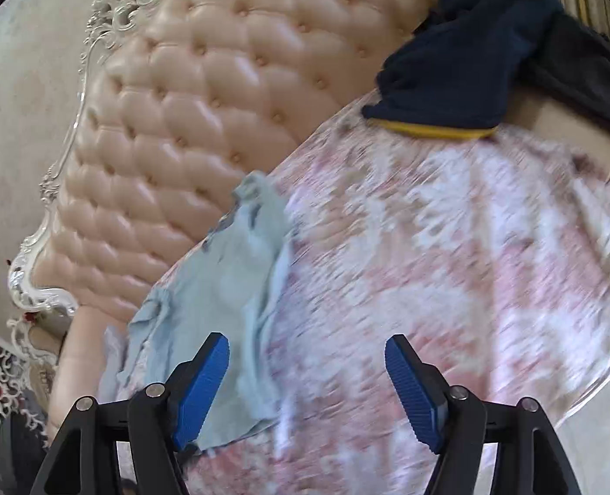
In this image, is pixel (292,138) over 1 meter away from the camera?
nope
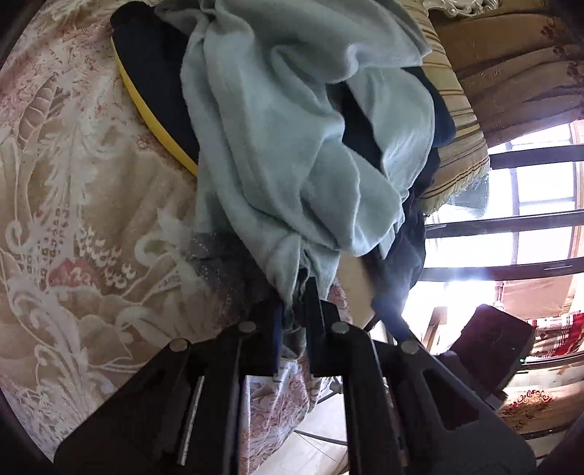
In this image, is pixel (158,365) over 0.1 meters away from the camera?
nope
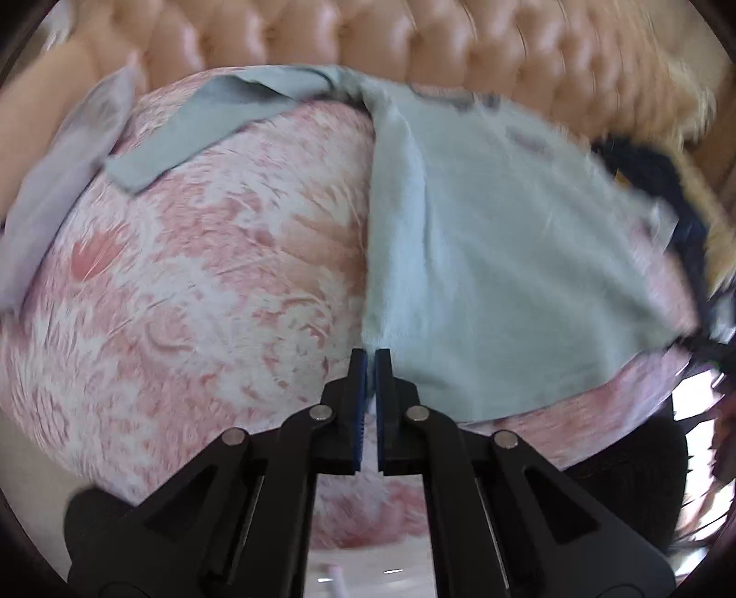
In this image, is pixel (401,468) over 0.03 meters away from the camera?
yep
